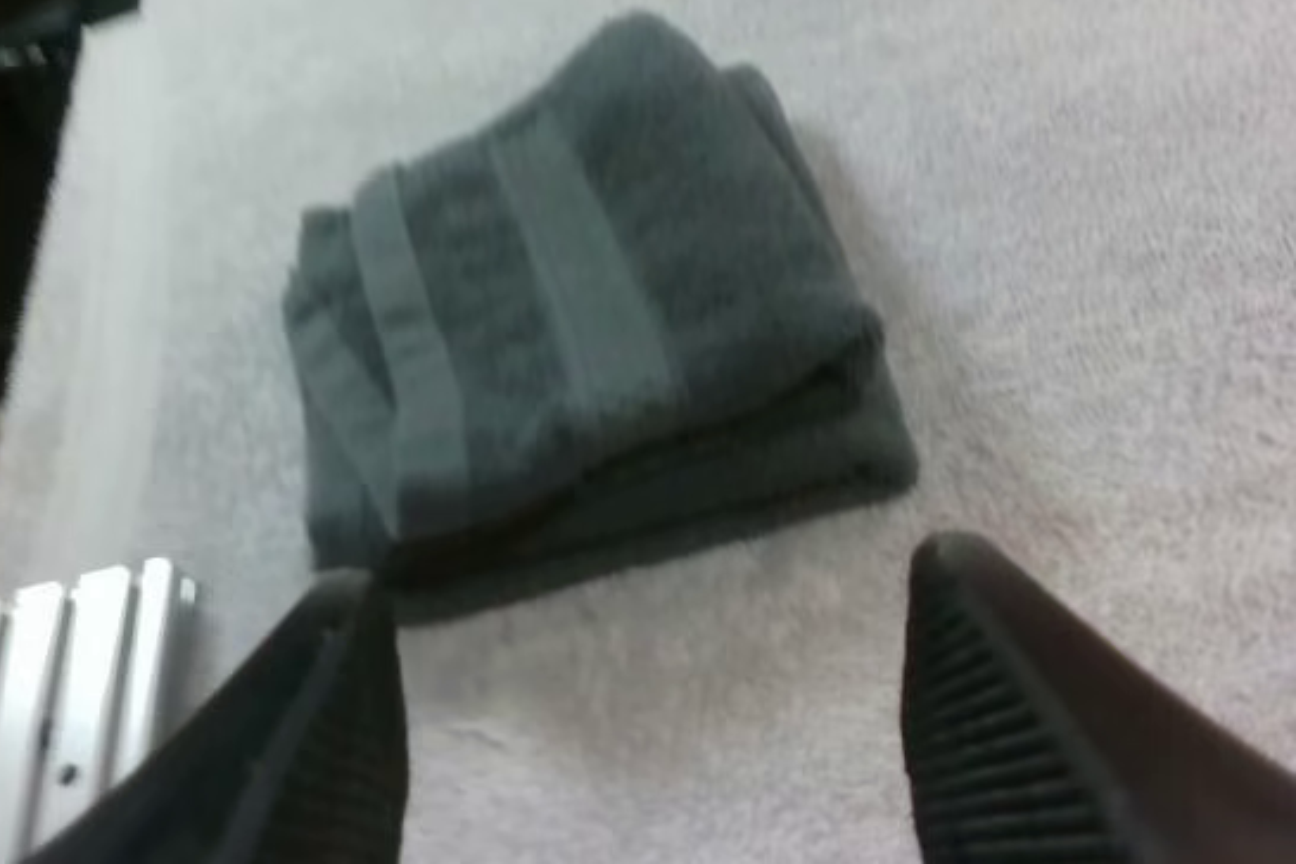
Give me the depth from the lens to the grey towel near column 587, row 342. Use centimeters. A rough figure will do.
Close to 39 centimeters.
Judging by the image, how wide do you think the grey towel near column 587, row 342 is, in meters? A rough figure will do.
About 0.16 meters, judging by the image.
